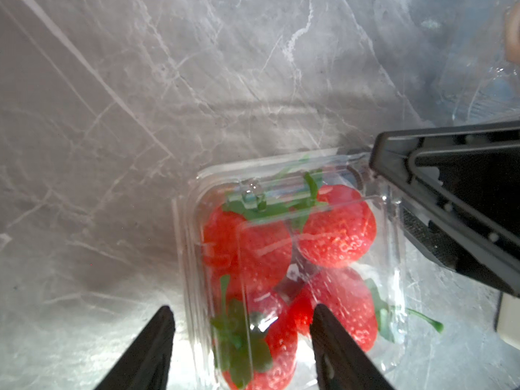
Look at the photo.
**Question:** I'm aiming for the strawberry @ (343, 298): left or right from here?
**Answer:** right

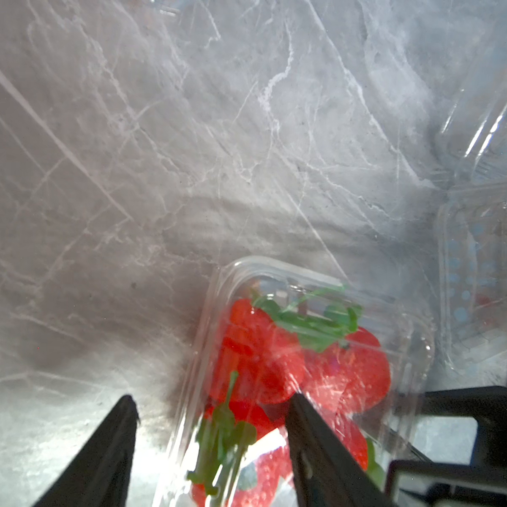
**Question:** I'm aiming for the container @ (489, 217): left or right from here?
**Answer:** right

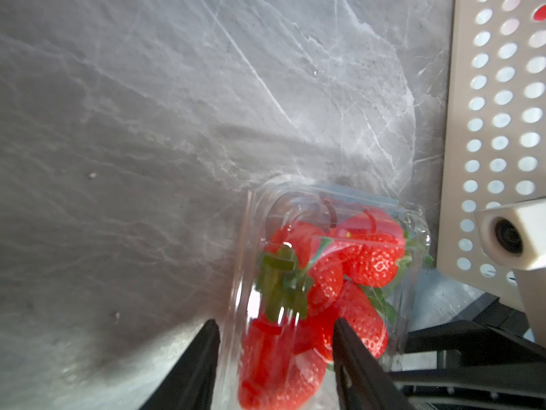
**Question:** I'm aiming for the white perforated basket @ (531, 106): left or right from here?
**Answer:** right

